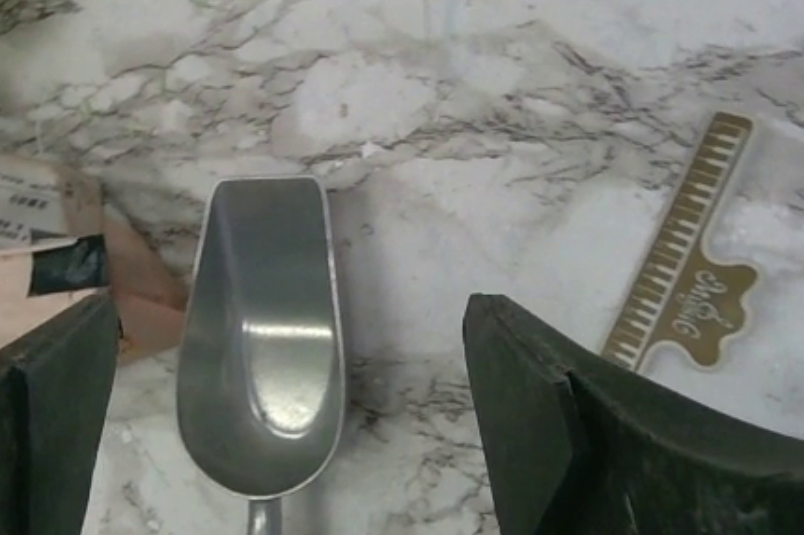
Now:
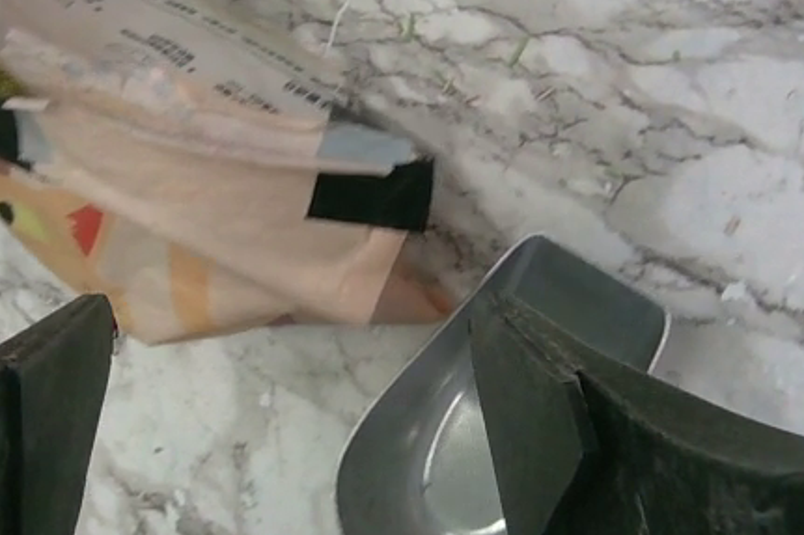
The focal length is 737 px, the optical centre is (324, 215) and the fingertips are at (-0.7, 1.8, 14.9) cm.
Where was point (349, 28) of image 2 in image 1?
[49, 134]
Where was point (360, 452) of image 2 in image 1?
[195, 412]
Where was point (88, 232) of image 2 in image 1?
out of view
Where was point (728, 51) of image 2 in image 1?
[282, 9]
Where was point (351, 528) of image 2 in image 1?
[216, 469]
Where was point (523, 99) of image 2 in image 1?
[182, 111]
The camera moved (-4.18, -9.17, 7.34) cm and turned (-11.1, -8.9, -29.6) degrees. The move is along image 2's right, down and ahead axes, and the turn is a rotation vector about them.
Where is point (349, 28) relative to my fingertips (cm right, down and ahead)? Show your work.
In image 1: (49, 134)
Lens distortion: small
With the camera's turn undone = (49, 134) rotated by (11.1, 8.9, 29.6) degrees = (270, -104)
Parallax in y = -104 - 28 = -132 px
Pixels from centre = -104 - 215 = -319 px
Depth = (focal length * move down - pixels from centre * move ahead) / parallax = (737 * (-9.17) - (-319) * 7.34) / (-132) = (-6758.29 - (-2341.46)) / (-132) = -4416.83 / (-132) = 33.5 cm
Right of the camera = (x - centre x) * depth / focal length = (349 - 324) * 33.5 / 737 = 1.1 cm
Down from the camera = (y - centre y) * depth / focal length = (28 - 215) * 33.5 / 737 = -8.5 cm
Offset = (right, down, depth) - fingertips = (1.1, -8.5, 33.5) - (-0.7, 1.8, 14.9) = (1.8, -10.3, 18.6) cm
Would closing now pinch that exact spot? no
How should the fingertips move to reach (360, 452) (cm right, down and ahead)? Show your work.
In image 1: (195, 412)
Lens distortion: small
With the camera's turn undone = (195, 412) rotated by (11.1, 8.9, 29.6) degrees = (267, 212)
Parallax in y = 212 - 452 = -240 px
Pixels from centre = 212 - 215 = -3 px
Depth = (focal length * move down - pixels from centre * move ahead) / parallax = (737 * (-9.17) - (-3) * 7.34) / (-240) = (-6758.29 - (-22.02)) / (-240) = -6736.27 / (-240) = 28.1 cm
Right of the camera = (x - centre x) * depth / focal length = (360 - 324) * 28.1 / 737 = 1.4 cm
Down from the camera = (y - centre y) * depth / focal length = (452 - 215) * 28.1 / 737 = 9.0 cm
Offset = (right, down, depth) - fingertips = (1.4, 9.0, 28.1) - (-0.7, 1.8, 14.9) = (2.1, 7.2, 13.2) cm
Would closing now pinch that exact spot? no
